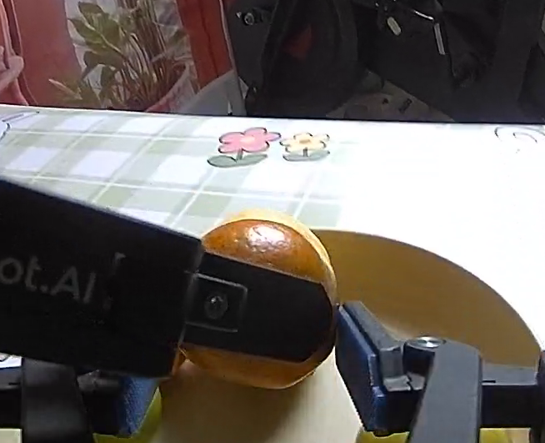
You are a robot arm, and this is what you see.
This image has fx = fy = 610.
**Question:** How far back from the lens is point (70, 410)? Answer in cm. A rough figure will do.
**Answer:** Close to 7 cm.

**Question:** How far away does point (337, 255) sit from the point where this was shot? Answer in cm. A rough figure will do.
**Answer:** I'd estimate 26 cm.

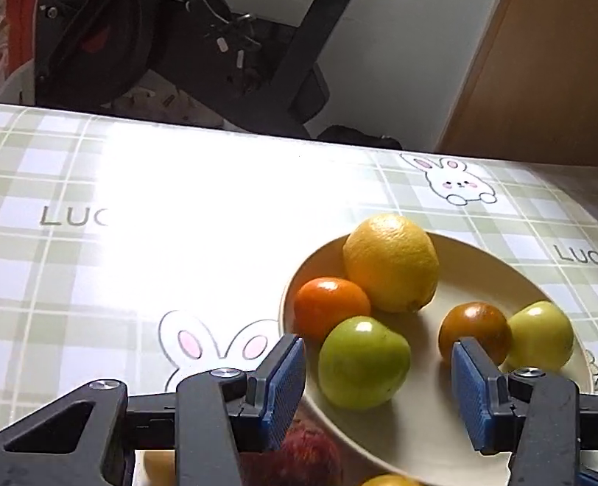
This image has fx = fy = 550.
**Question:** How far back from the lens is point (372, 155)? Answer in cm. A rough figure will do.
**Answer:** Close to 50 cm.

**Question:** How far away does point (214, 67) sit from the point where this was shot? Answer in cm. A rough figure will do.
**Answer:** I'd estimate 111 cm.

